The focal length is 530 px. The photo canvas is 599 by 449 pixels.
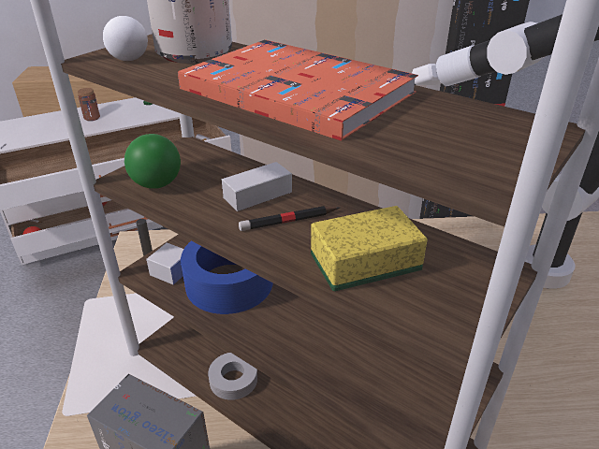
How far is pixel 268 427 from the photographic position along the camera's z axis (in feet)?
2.22

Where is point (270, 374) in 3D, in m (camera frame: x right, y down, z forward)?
(-0.031, 0.163, 0.573)

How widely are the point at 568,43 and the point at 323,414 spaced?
566 mm

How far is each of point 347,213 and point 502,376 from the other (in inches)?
9.55

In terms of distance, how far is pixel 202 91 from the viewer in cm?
46.0

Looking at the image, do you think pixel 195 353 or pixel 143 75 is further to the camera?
pixel 195 353

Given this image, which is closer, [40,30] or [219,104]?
[219,104]

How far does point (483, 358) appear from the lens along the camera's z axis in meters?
0.37

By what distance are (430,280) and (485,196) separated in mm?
166

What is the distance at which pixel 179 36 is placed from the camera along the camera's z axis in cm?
51.3

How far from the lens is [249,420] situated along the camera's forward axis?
2.250ft

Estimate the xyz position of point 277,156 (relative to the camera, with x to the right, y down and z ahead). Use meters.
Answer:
(-0.084, -0.260, 2.026)

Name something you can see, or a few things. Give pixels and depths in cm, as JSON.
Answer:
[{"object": "cylinder", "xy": [144, 236], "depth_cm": 94.6}, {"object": "sponge", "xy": [367, 247], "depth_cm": 45.8}, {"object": "box", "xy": [256, 185], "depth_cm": 56.7}, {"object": "book", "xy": [300, 86], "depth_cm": 43.8}]

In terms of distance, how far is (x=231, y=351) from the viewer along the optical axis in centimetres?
60.3

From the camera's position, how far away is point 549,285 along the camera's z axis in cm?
89.4

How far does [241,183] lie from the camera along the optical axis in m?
0.57

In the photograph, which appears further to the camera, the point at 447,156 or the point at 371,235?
the point at 371,235

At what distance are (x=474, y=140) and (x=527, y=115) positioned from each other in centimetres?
7.1
